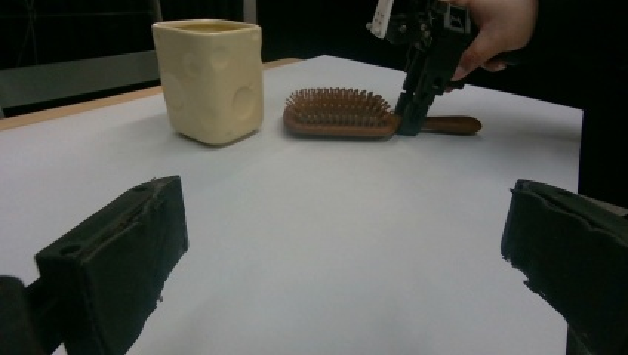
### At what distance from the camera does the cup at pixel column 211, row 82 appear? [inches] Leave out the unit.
11.5

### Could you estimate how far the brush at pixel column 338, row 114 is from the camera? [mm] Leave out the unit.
361

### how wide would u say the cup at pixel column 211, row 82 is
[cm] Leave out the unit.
9.9

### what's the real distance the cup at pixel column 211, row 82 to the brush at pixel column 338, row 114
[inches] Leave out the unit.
5.5

